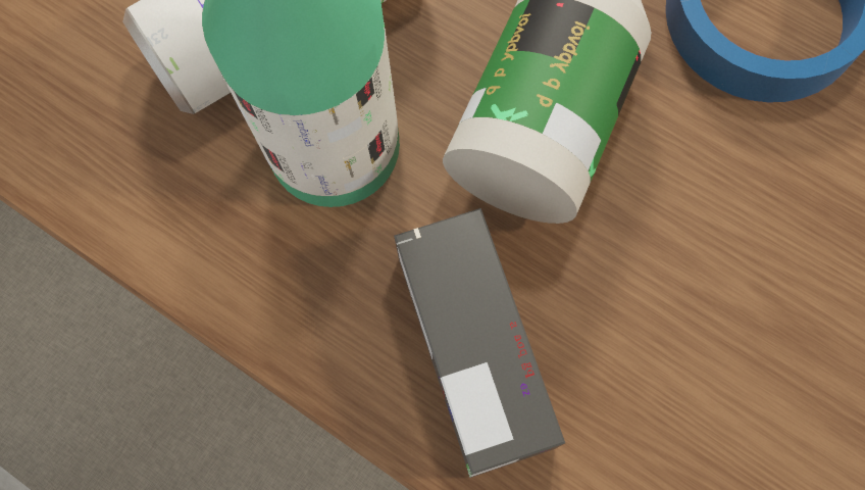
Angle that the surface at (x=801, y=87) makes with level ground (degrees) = 90
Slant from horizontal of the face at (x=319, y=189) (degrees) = 90
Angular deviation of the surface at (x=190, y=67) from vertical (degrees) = 39
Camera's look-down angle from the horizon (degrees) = 73
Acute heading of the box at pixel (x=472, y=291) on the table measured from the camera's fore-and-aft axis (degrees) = 14
